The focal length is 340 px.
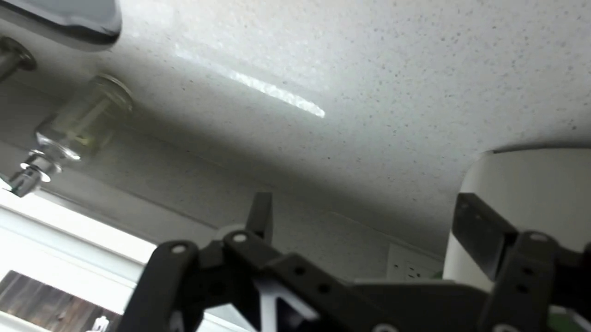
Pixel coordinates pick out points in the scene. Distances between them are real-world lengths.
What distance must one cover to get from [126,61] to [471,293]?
480 mm

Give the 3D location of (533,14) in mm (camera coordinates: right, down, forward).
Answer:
(184, -119, 264)

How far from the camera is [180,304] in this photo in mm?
88

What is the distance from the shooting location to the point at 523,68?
11.71 inches

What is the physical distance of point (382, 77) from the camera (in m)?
0.346

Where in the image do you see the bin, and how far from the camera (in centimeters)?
(530,184), 31.5 centimeters

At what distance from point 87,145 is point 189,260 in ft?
1.428

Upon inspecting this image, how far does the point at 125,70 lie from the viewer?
460 mm

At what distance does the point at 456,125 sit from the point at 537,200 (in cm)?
10.6

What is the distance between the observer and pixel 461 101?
340 mm

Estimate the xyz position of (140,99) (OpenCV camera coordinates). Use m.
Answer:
(-0.230, -0.100, 0.497)

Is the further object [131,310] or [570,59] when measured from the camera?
[570,59]

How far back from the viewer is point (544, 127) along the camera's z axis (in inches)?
13.09

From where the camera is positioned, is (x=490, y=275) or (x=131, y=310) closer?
(x=131, y=310)

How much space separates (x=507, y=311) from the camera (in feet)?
0.243

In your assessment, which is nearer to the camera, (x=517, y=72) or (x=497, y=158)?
(x=517, y=72)

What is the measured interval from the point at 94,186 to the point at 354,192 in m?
0.382

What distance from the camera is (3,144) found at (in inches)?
19.55
